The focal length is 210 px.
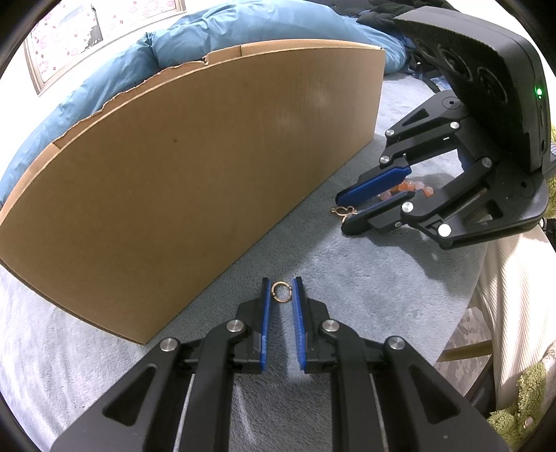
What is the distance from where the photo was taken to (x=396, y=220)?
115 mm

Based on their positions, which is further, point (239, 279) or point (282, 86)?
point (239, 279)

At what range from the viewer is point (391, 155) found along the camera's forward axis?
128mm

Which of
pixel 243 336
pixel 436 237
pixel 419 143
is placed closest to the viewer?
pixel 243 336

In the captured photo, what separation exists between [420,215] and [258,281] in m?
0.101

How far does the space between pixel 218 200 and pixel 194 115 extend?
1.62 inches

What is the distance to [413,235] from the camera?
0.132m

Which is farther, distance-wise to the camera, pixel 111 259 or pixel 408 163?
pixel 408 163

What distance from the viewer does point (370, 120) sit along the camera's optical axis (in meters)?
0.178

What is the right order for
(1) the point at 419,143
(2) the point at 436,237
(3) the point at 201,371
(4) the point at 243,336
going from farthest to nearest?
1. (1) the point at 419,143
2. (2) the point at 436,237
3. (4) the point at 243,336
4. (3) the point at 201,371

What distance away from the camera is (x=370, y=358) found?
5.9 centimetres

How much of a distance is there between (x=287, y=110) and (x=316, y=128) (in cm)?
3.4

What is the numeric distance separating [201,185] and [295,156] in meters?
0.062

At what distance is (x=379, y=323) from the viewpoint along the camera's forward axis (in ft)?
0.332

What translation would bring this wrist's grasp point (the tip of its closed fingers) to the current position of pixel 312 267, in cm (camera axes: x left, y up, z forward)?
(-2.1, 1.5, -0.4)

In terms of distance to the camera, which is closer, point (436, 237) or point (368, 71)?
point (436, 237)

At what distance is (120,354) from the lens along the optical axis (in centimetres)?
9.5

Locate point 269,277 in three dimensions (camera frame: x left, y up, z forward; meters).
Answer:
(0.005, -0.025, 0.126)

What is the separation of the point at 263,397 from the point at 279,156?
0.125 m

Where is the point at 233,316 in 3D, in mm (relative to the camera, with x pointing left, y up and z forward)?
(25, -46, 113)

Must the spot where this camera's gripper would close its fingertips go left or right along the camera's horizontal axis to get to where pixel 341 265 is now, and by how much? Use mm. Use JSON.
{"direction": "right", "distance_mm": 39}

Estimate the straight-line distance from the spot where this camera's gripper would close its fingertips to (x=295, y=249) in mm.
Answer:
29

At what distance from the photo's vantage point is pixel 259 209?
12.3 cm

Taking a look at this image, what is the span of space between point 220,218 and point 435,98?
7.25 inches

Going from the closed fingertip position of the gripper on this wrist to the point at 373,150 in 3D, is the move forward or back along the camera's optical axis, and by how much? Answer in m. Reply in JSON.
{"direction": "forward", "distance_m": 0.069}

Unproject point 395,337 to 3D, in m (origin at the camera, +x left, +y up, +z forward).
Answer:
(-0.042, -0.036, 0.062)

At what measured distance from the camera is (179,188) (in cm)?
7.4
